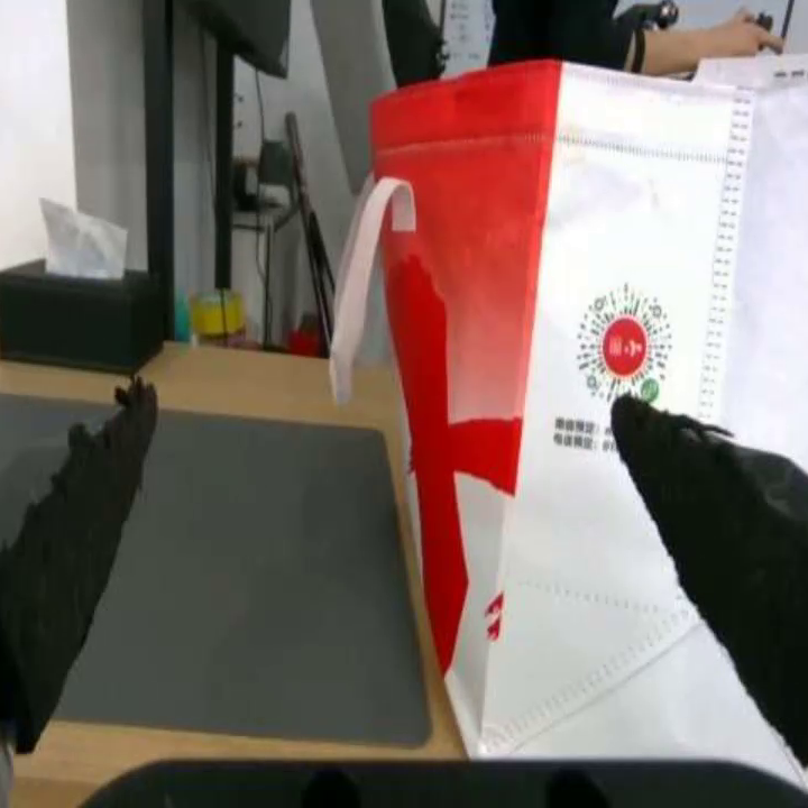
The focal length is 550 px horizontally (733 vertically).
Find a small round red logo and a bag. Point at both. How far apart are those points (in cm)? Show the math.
Small round red logo: pixel (626, 338), depth: about 26.4 cm
Bag: pixel (551, 209), depth: about 26.0 cm
Offset across the image: about 6.0 cm
Depth offset = 26.4 - 26.0 = 0.4 cm
Straight-line distance = sqrt(offset across the image^2 + depth offset^2) = sqrt(6.0^2 + 0.4^2) = 6.0 cm
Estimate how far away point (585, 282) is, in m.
0.26
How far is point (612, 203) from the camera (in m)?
0.26
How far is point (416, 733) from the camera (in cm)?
34.1
